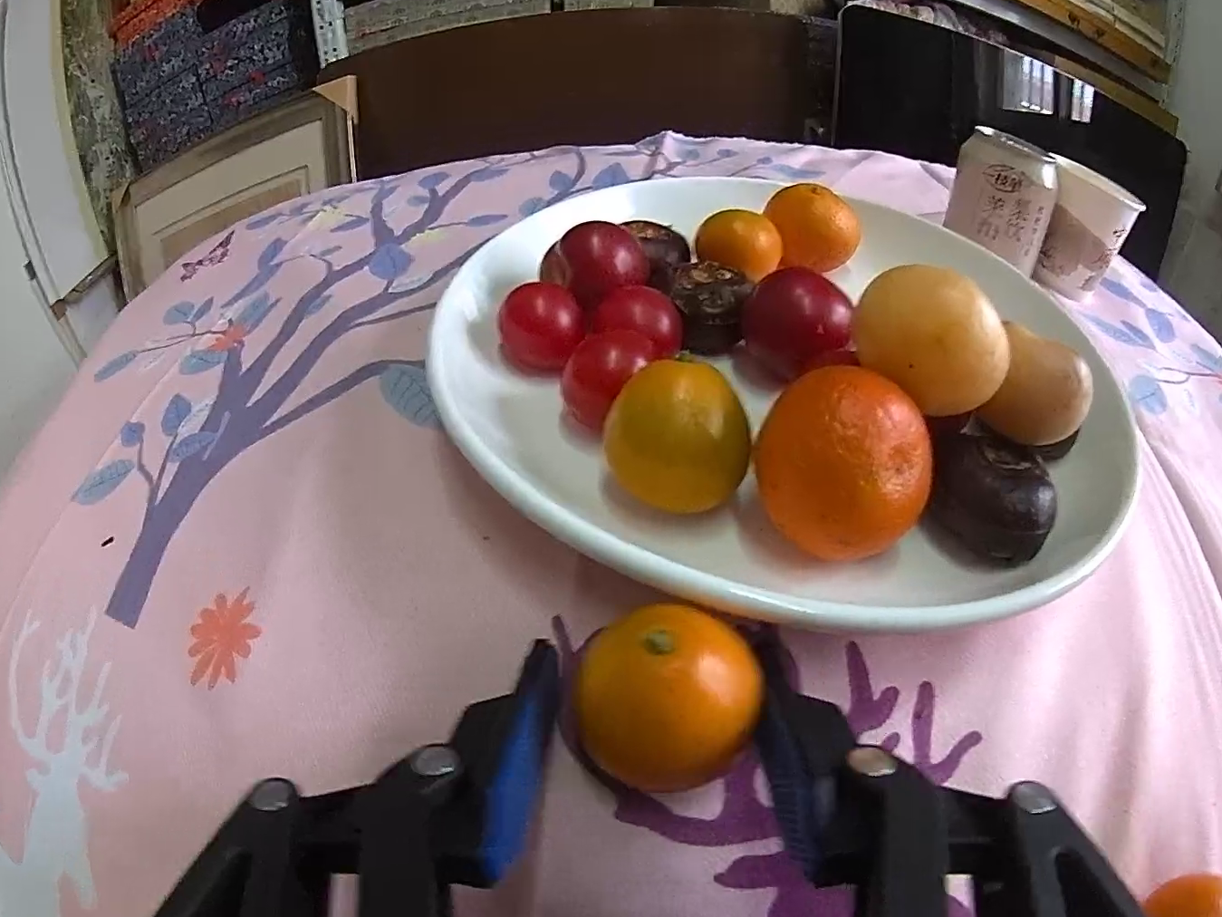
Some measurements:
| the small orange camera depth | 91 millimeters |
| gripper opening for the small orange | 36 millimeters |
